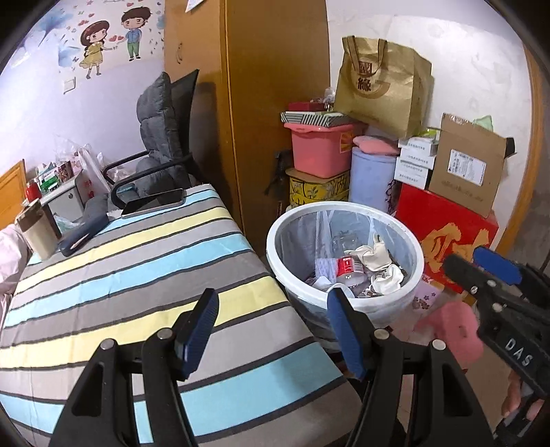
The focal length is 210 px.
- Need depth of the spot at pixel (329, 136) from the camera.
(a) 43.5 inches (b) 25.4 inches
- b
- Of the grey office chair at (162, 138) and the phone at (153, 203), which lies nearer to the camera?
(a) the grey office chair (b) the phone
- b
- When you look at this photo, can you tell me which of the two, the pink tub at (321, 151) or the white trash bin at (275, 248), is positioned farther away from the camera that took it?
(a) the pink tub (b) the white trash bin
- a
- Camera distance of the red-labelled bottle at (347, 266)?
(a) 13.0 inches (b) 6.0 inches (c) 28.2 inches
- a
